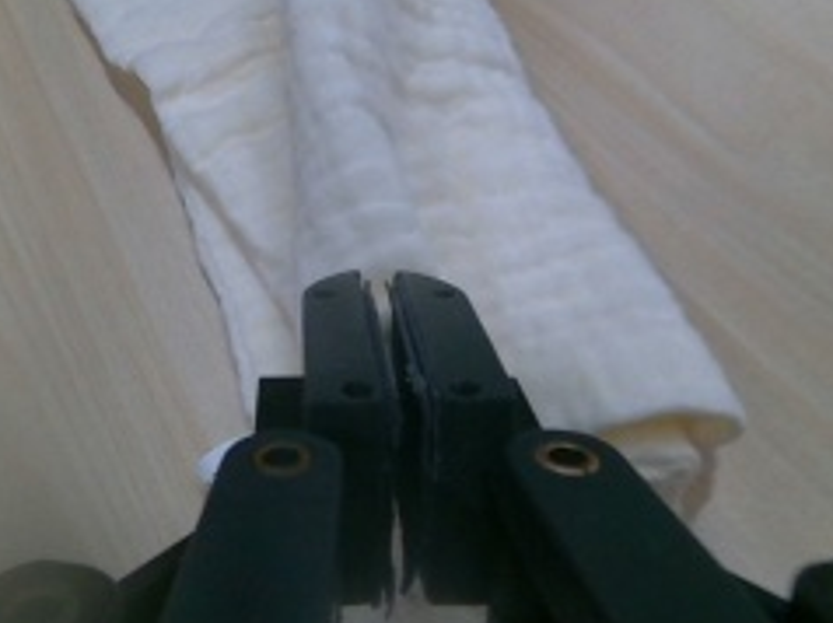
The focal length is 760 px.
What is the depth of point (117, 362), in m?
0.15
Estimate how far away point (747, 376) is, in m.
0.13
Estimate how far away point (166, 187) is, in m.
0.18
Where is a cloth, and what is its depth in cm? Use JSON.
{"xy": [341, 152], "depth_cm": 12.8}
